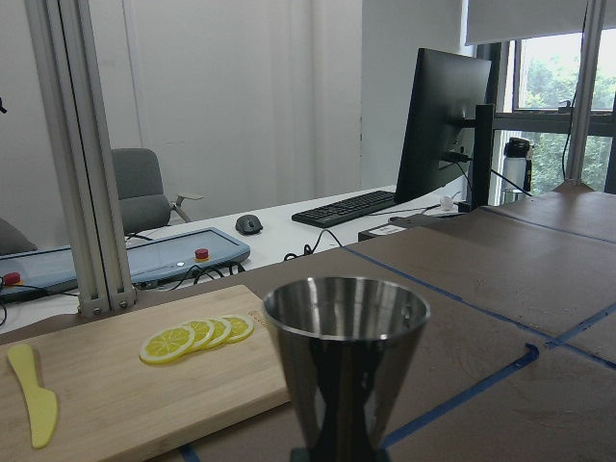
Out of the surface at 94,375 and the surface at 151,106, which one is the farther away?
the surface at 151,106
Is the surface at 255,112 or the surface at 469,369 the nearer one?
the surface at 469,369
How far off is the surface at 270,113 from whoever took this picture?
2.80 m
Estimate, in the real 3D scene, the distance from the surface at 255,112 to the surface at 320,79.
0.48 m
Where along the depth axis is the surface at 320,79, counting from the camera?
2.49 m
Would you say the surface at 162,266 sits under 1.9 m away from the camera?
yes
So how far is the surface at 270,113 from the surface at 469,369?
2.54 m
